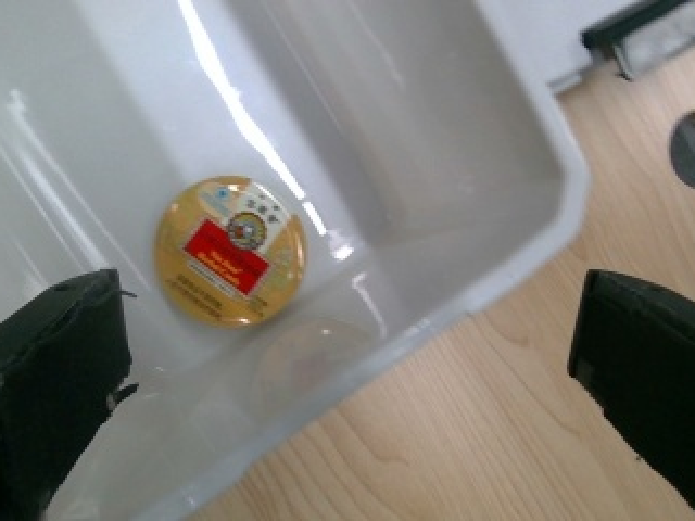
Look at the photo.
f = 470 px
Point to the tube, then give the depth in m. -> I can't see the tube here.
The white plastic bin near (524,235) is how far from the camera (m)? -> 0.14 m
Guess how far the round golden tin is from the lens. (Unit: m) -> 0.22 m
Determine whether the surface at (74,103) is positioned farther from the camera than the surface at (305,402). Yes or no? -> yes
